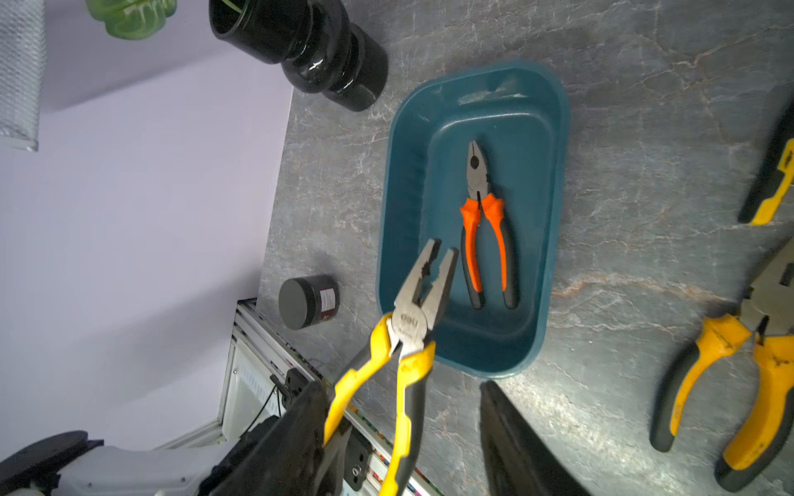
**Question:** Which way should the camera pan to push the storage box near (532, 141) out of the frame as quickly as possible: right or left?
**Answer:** left

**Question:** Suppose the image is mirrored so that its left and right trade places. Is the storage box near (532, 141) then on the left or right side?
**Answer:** left

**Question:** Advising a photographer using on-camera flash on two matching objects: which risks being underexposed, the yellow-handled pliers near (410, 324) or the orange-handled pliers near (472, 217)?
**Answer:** the orange-handled pliers

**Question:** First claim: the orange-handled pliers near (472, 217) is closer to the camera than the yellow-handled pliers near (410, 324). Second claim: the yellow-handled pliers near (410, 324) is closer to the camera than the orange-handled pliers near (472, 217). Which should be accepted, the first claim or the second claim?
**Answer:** the second claim

